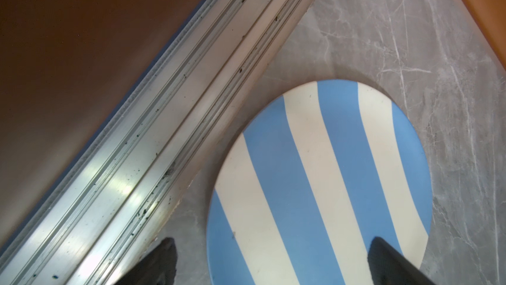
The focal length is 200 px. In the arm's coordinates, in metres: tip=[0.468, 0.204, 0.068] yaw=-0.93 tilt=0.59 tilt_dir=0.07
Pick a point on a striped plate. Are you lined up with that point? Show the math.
Striped plate: at (323, 181)
Where the gripper would land: (254, 216)
Offset right in the picture ≈ 0.057 m
Offset up in the picture ≈ 0.018 m
Picture right, in the arm's axes = (cos(yaw), sin(yaw)) = (cos(-0.93), sin(-0.93)) = (0.598, -0.802)
Picture up, in the arm's axes = (-sin(yaw), cos(yaw)) = (0.802, 0.598)
Move = offset right * picture right + offset up * picture up = 0.057 * (0.598, -0.802) + 0.018 * (0.802, 0.598) = (0.049, -0.035) m
New position = tip + move = (0.468, 0.204) + (0.049, -0.035) = (0.517, 0.169) m
Distance to move = sqrt(0.049^2 + (-0.035)^2) = 0.060 m
Lined up (within 0.02 m)? 0.060 >= 0.02, so no
